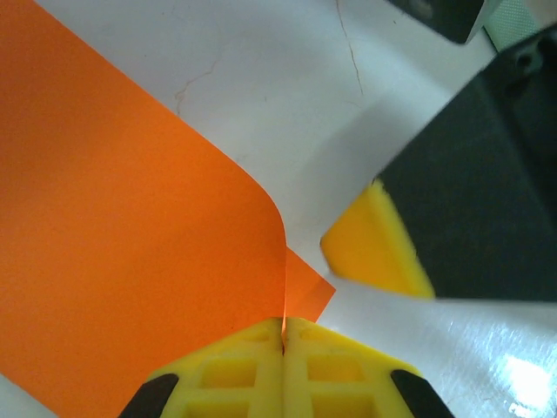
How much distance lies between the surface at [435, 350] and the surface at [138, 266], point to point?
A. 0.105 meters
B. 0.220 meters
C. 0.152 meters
C
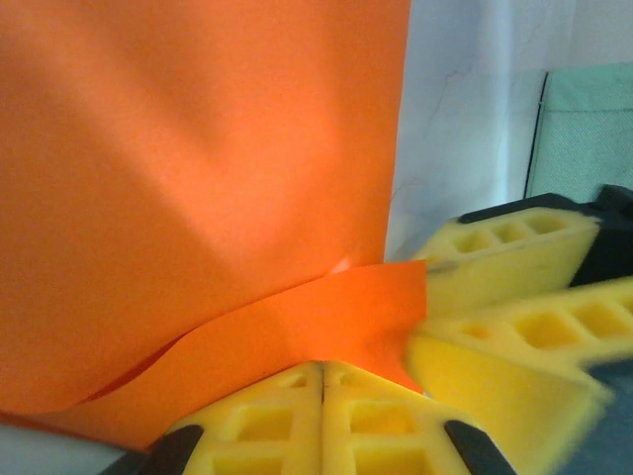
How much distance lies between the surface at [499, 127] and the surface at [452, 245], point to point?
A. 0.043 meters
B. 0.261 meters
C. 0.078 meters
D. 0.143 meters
D
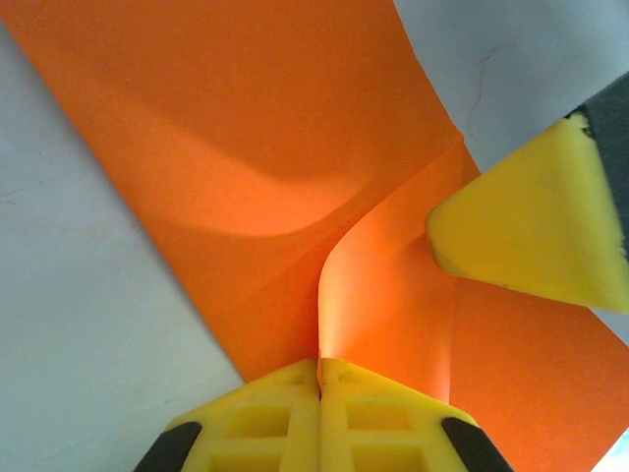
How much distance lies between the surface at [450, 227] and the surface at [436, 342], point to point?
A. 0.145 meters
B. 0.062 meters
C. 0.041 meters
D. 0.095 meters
C
